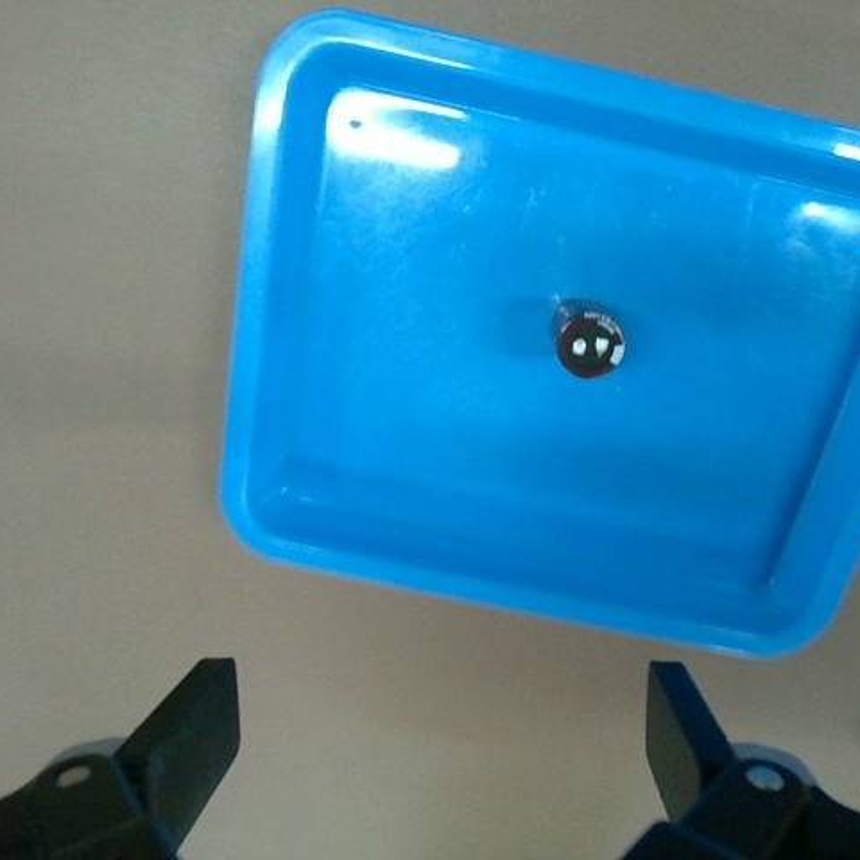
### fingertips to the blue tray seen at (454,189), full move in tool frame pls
left: 0.5 centimetres, up: 16.6 centimetres, forward: 18.4 centimetres

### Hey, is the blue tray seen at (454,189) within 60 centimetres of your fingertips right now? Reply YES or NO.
YES

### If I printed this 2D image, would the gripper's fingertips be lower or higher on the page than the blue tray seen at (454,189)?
lower

